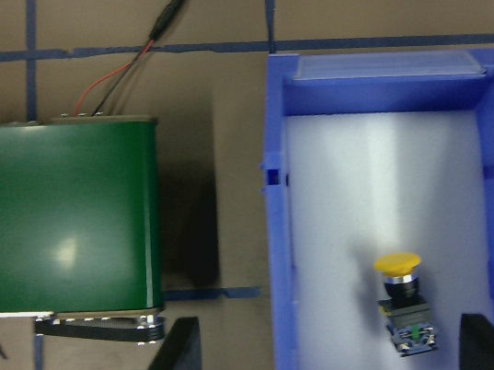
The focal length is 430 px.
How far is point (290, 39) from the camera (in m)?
0.42
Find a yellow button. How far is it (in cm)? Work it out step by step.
Location: (397, 264)
Edge pixels: (374, 265), (418, 265)
Span in pixels = 418 - 374 = 44 px
Real span ≈ 3.6 cm
Distance = focal length * real span / span in pixels = 430 * 3.6 / 44 = 35.2 cm
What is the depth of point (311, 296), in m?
0.38
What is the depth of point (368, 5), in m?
0.42
